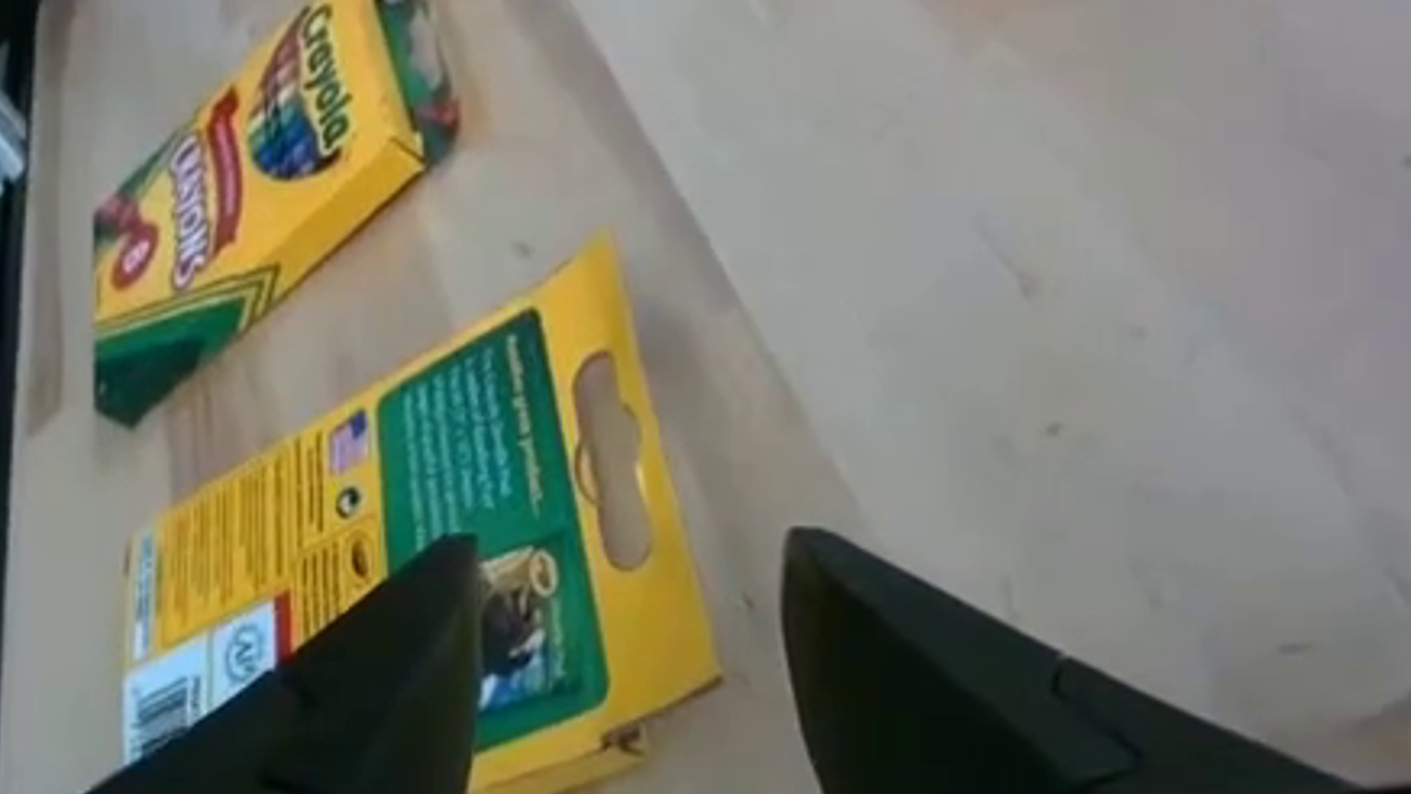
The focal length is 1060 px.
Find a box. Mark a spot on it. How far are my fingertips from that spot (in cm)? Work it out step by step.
Where the fingertips would meet: at (651, 583), depth: about 10.9 cm
Box: at (321, 127), depth: about 21.9 cm
Ahead = object depth - fingertip depth = 21.9 - 10.9 = 11.0 cm
Right of the fingertips: about -5.8 cm
Down from the fingertips: about -7.6 cm
Straight-line distance = sqrt(ahead^2 + right^2 + down^2) = sqrt(11.0^2 + (-5.8)^2 + (-7.6)^2) = 14.6 cm
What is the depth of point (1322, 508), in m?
0.099
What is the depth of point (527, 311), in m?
0.161
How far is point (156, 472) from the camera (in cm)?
22.8
